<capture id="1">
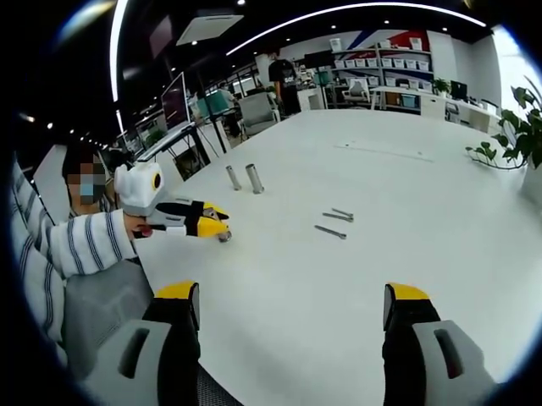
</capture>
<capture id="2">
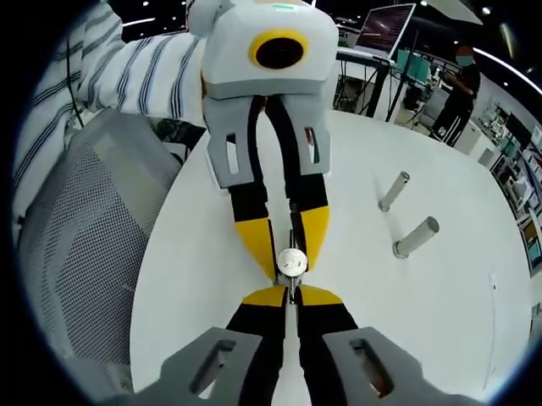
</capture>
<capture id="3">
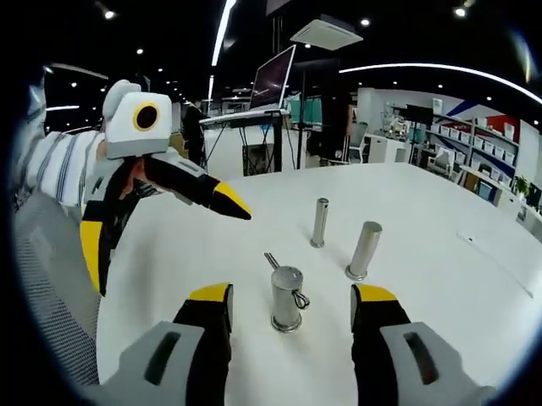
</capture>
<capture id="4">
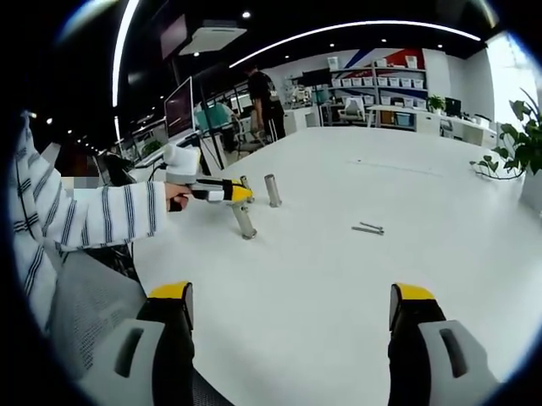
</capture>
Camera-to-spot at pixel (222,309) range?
about 19.2 centimetres
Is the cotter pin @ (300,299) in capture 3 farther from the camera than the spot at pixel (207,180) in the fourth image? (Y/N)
N
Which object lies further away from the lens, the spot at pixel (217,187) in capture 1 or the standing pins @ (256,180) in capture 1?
the spot at pixel (217,187) in capture 1
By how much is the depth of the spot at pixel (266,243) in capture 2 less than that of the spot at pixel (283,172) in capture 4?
40.6 centimetres
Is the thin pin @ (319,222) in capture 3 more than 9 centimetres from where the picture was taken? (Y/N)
Y
